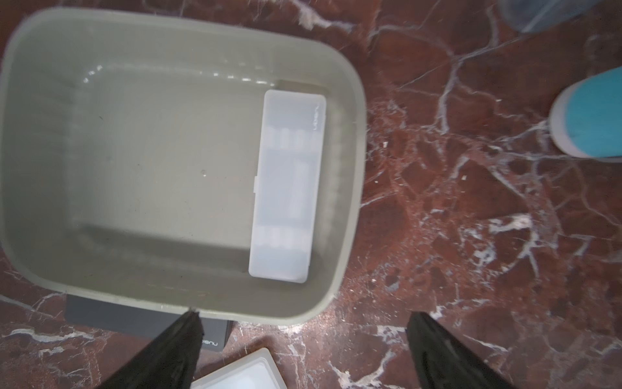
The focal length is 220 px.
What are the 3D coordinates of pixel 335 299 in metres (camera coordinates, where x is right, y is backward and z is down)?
(0.039, -0.279, 0.123)

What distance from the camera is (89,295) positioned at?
222 mm

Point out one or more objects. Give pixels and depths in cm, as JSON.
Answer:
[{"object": "translucent white pencil case", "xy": [287, 189], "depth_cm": 24.5}]

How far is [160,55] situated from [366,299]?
0.364 metres

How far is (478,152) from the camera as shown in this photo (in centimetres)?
26.2

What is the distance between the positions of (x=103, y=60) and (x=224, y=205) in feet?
0.689

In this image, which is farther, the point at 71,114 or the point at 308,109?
the point at 71,114

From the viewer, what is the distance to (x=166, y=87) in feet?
0.867

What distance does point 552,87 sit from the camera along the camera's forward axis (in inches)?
10.01

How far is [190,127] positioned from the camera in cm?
26.7

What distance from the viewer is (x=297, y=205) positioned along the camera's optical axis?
9.68 inches

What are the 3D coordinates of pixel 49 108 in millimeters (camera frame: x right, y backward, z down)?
(-283, -243, -91)

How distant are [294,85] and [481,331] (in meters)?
0.368

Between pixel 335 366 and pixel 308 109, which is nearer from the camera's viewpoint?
pixel 308 109

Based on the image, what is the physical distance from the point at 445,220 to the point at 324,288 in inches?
6.67

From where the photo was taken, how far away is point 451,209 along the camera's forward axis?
267mm

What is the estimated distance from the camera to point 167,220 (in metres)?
0.277

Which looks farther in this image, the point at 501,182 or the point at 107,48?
the point at 501,182
